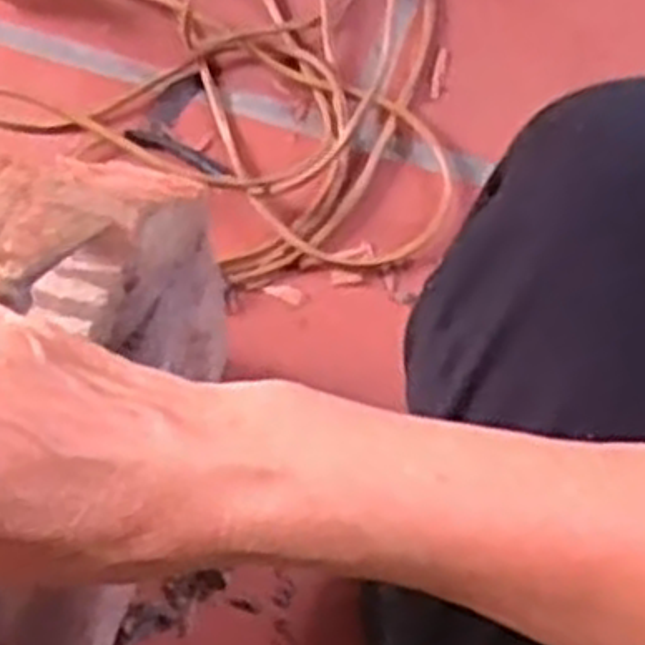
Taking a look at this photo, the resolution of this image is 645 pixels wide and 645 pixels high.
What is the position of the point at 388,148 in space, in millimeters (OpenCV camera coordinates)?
(42, -112, 796)

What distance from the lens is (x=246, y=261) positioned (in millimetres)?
763

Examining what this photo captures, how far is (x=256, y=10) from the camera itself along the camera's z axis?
828 mm

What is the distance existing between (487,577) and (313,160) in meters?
0.495

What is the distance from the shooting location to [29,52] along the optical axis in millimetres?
827

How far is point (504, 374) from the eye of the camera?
377 mm

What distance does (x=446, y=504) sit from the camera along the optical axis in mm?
320

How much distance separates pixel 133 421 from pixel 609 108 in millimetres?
168

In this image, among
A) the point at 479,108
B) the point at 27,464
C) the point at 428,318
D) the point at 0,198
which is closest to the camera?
the point at 27,464

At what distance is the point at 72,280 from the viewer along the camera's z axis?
0.451 meters

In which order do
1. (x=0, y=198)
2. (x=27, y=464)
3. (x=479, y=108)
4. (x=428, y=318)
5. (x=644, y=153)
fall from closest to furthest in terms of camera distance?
(x=27, y=464)
(x=644, y=153)
(x=428, y=318)
(x=0, y=198)
(x=479, y=108)

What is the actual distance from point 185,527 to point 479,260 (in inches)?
5.23

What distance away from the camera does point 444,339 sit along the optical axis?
39.7 cm

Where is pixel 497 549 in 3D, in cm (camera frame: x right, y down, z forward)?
(4.5, 5.9, 31.7)

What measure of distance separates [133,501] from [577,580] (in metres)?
0.117

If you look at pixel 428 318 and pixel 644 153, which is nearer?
pixel 644 153

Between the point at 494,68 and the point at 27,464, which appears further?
the point at 494,68

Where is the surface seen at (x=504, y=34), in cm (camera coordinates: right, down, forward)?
(11.9, -19.0, 81.9)

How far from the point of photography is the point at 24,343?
341 millimetres

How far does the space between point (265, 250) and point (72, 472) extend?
1.491ft

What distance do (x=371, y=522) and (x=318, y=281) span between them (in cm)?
45.6

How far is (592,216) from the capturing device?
367mm

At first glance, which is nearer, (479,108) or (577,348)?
(577,348)
